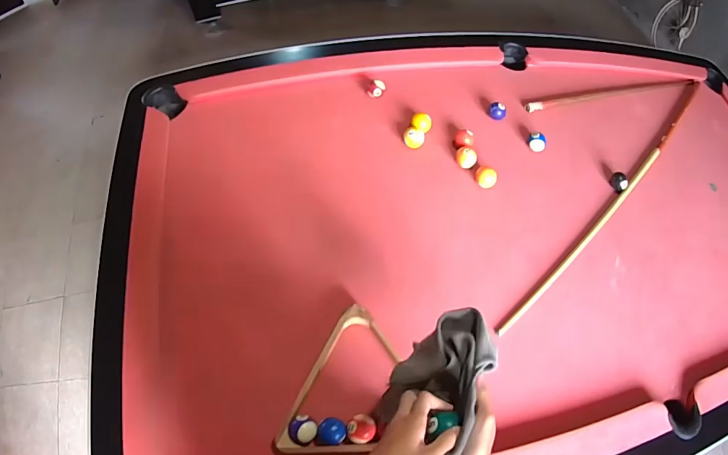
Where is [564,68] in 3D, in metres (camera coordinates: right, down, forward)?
(0.577, -0.458, 1.113)

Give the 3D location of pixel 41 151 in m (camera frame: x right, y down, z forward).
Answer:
(-1.801, -0.501, 2.026)

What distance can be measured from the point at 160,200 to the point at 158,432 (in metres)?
0.48

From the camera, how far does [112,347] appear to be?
27.12 inches

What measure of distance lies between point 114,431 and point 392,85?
986mm

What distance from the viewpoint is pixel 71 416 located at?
1284 mm

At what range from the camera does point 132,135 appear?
0.97m

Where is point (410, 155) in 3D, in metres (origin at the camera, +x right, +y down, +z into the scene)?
(0.105, -0.160, 0.975)

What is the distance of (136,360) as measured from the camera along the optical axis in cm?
68.3

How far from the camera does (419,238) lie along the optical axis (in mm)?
865

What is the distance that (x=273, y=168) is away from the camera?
93.7 cm

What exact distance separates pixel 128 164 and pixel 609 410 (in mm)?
1131

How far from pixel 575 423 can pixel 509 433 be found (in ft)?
0.42

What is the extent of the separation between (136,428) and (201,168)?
22.17 inches

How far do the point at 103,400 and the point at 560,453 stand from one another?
2.583 ft

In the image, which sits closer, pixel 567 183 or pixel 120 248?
pixel 120 248

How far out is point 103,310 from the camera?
2.376ft

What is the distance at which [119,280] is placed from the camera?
759 mm

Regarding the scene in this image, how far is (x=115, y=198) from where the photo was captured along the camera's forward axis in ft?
2.85
